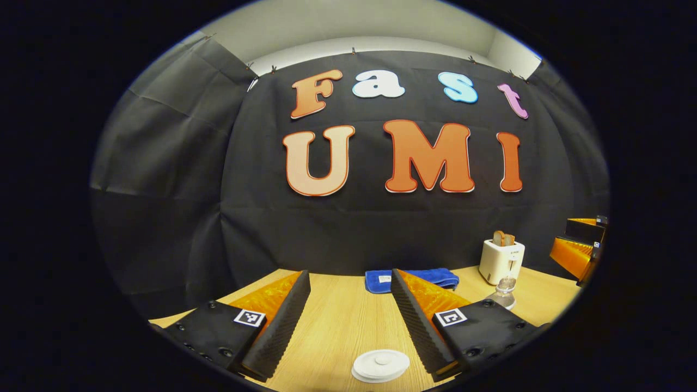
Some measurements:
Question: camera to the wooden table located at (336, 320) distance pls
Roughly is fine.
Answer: Roughly 36 cm

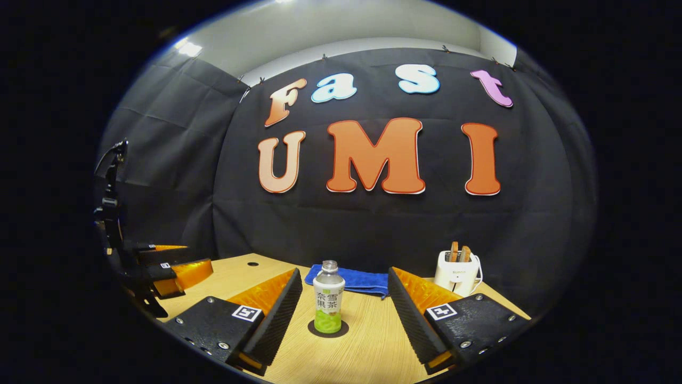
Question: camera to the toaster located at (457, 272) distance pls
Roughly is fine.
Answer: Roughly 28 cm

